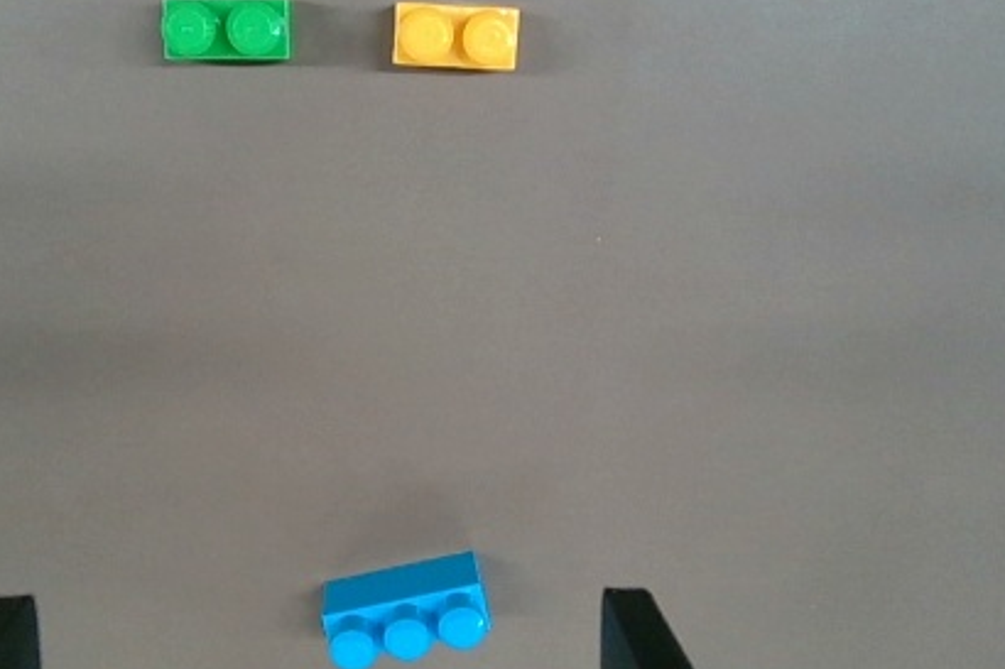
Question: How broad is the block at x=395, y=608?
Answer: roughly 0.055 metres

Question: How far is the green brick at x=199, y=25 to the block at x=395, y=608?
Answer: roughly 0.341 metres

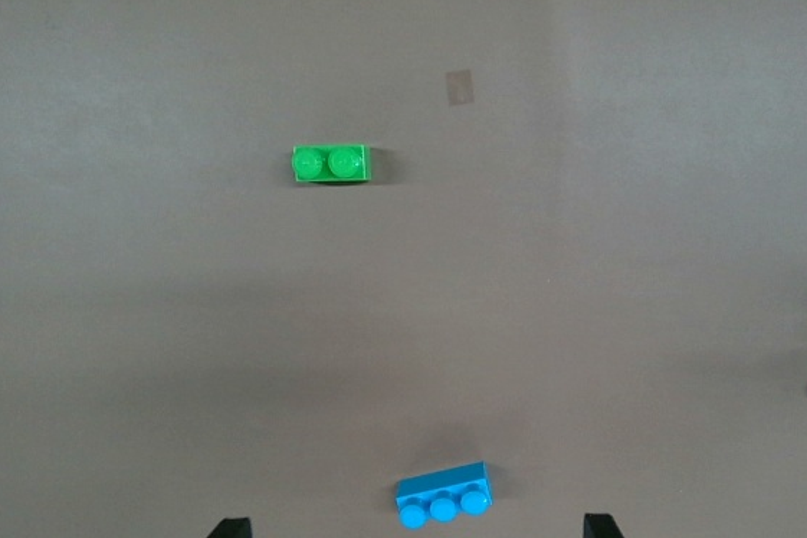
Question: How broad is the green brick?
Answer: roughly 0.032 metres

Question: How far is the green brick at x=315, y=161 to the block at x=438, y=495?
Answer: roughly 0.342 metres

